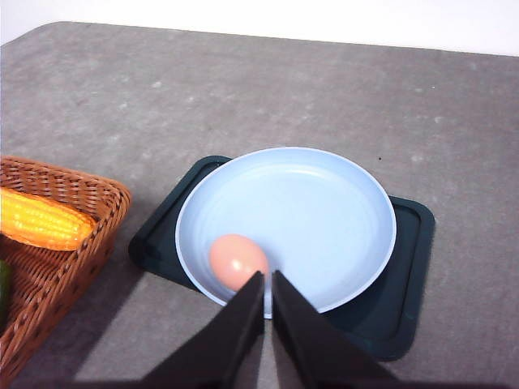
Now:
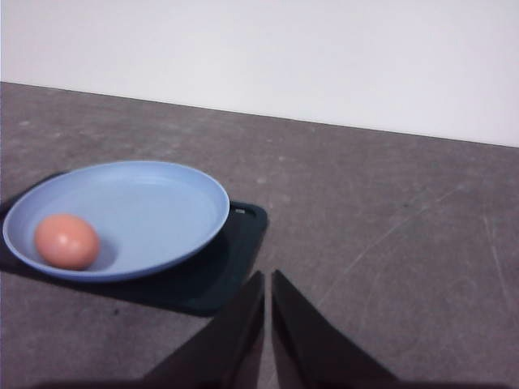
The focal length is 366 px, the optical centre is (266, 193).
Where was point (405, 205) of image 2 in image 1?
out of view
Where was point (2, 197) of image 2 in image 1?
[159, 188]
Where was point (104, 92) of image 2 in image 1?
[223, 30]
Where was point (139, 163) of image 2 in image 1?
[283, 150]
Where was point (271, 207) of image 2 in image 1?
[434, 201]
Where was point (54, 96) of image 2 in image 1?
[176, 41]
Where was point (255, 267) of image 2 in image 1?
[427, 295]
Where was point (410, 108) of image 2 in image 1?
out of view
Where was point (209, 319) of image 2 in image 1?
[386, 363]
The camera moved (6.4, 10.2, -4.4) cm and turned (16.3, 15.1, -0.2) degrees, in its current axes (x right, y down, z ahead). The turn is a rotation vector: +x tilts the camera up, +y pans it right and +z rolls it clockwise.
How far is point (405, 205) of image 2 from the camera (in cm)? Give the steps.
Match in image 1: out of view, so can't triangulate
Depth by eye ≈ 46.3 cm
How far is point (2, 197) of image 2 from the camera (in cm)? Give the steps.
Match in image 1: (159, 188)
Lens distortion: small
Without the rotation = (159, 188) rotated by (-16.3, -15.1, 0.2) degrees = (35, 301)
Parallax in y = 301 - 197 = 104 px
Pixels from centre = 301 - 193 = 108 px
Depth = (focal length × move down - pixels from centre × move ahead) / parallax = (366 × 10.2 - 108 × (-4.4)) / 104 = (3733.2 - (-475.2)) / 104 = 4208.4 / 104 = 40.5 cm
